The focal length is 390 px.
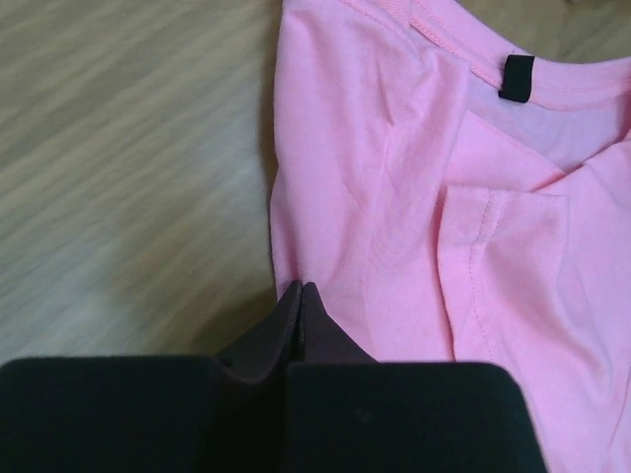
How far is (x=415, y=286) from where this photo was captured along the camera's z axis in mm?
163

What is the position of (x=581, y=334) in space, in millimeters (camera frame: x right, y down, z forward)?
(131, 47, 190)

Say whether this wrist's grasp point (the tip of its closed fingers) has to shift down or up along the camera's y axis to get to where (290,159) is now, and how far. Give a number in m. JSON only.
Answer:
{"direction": "up", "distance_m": 0.048}

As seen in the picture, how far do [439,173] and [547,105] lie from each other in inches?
3.23

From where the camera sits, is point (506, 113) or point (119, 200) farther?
point (506, 113)

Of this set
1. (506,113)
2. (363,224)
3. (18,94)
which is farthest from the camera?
(506,113)

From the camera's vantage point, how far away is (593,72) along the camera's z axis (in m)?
0.20

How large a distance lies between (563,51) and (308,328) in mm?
199

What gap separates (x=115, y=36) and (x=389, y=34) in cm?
9.7

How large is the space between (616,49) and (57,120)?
26.7 centimetres

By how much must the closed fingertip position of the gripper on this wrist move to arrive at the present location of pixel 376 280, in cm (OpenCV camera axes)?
(3.0, -0.3, 0.6)

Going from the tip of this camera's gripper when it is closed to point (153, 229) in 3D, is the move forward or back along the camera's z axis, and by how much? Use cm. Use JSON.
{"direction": "back", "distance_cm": 2.0}

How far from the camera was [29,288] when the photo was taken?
11.8 cm

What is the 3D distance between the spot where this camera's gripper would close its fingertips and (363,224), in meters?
0.04

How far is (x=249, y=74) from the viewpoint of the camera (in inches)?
5.43

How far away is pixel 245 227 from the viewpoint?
141mm

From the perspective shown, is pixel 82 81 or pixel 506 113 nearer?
pixel 82 81

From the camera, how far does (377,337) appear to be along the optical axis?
15.8cm

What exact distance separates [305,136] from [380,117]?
0.03 meters

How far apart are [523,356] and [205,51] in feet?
0.63

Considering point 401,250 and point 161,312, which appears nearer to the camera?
point 161,312

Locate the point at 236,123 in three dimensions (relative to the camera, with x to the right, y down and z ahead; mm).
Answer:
(-29, -42, 137)

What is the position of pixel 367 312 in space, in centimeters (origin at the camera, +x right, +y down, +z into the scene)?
(2.0, 2.9, 15.4)

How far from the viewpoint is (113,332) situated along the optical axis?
0.13 metres

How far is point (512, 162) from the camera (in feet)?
0.59

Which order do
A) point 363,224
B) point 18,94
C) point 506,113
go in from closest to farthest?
point 18,94, point 363,224, point 506,113

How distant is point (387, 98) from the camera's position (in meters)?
0.15
